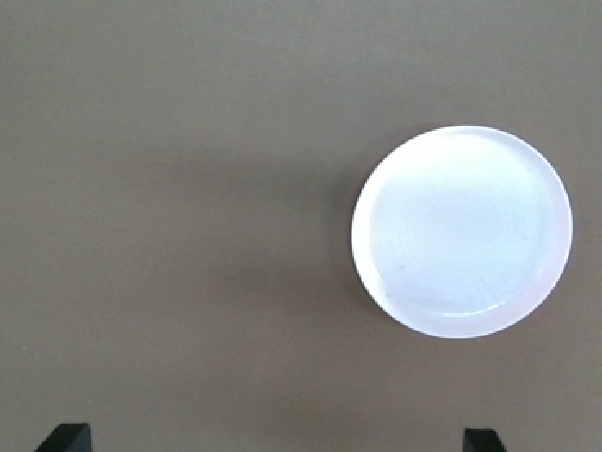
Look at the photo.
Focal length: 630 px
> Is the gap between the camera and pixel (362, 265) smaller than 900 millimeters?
Yes.
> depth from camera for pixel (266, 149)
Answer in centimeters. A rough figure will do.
54 centimeters.
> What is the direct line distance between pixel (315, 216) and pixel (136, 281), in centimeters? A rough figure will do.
17 centimeters.
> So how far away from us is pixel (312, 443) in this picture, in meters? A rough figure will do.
0.60 meters.
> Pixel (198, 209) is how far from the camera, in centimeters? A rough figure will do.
55 centimeters.
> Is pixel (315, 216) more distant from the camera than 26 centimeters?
Yes.
